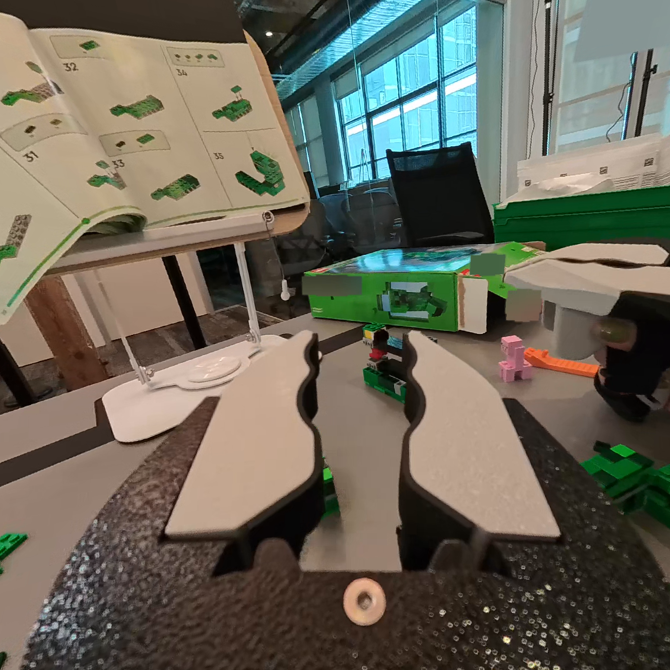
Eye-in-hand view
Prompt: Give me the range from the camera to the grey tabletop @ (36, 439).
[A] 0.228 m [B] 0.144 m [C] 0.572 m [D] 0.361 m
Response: D

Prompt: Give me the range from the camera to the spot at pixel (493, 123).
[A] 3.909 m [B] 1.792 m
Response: A

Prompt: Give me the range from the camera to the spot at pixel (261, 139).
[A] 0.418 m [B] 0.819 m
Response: A

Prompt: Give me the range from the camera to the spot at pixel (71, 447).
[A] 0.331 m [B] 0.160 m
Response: A

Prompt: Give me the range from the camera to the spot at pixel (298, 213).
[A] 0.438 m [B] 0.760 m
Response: A

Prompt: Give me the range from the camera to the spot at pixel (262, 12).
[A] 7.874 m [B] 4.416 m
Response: B

